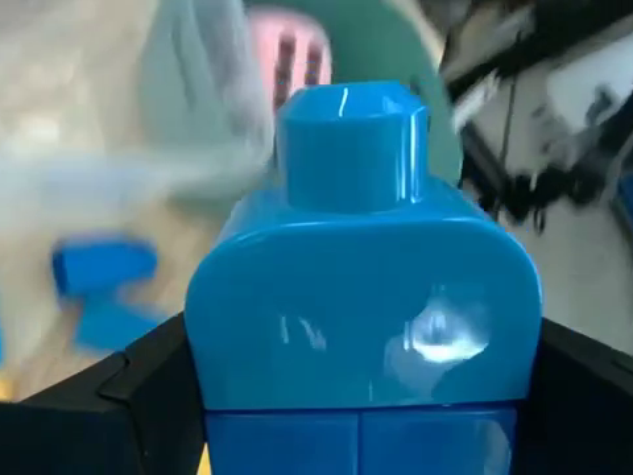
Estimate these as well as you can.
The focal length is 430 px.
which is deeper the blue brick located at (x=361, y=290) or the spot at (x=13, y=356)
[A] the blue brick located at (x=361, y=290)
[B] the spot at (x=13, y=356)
[B]
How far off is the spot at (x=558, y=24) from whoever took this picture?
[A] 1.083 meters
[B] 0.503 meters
[B]
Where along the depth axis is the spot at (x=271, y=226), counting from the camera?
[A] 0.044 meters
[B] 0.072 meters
[B]
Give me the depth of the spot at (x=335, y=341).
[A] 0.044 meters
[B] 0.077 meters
[B]
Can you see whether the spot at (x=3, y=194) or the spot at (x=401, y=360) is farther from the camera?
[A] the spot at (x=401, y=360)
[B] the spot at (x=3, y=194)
[B]
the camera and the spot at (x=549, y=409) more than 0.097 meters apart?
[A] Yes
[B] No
[B]
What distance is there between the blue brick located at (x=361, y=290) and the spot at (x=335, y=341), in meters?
0.011 meters.
